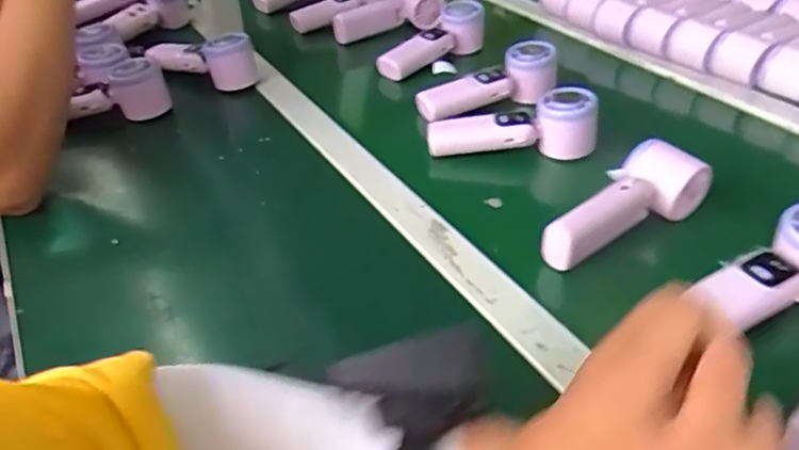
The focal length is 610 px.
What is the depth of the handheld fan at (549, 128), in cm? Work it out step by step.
Edges: (428, 124), (598, 123)
Actual size: about 17.1 cm
Size in pixels = sqrt((598 - 428)^2 + (124 - 123)^2) = 170 px
Distance from the camera = focal length * actual size / size in pixels = 610 * 17.1 / 170 = 61.4 cm
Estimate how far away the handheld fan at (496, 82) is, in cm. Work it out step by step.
Edges: (425, 119), (557, 53)
Actual size: about 16.8 cm
Size in pixels = sqrt((557 - 425)^2 + (119 - 53)^2) = 148 px
Distance from the camera = focal length * actual size / size in pixels = 610 * 16.8 / 148 = 69.2 cm
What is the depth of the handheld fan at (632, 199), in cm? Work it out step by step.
Edges: (559, 270), (691, 154)
Actual size: about 14.5 cm
Size in pixels = sqrt((691 - 559)^2 + (270 - 154)^2) = 176 px
Distance from the camera = focal length * actual size / size in pixels = 610 * 14.5 / 176 = 50.3 cm
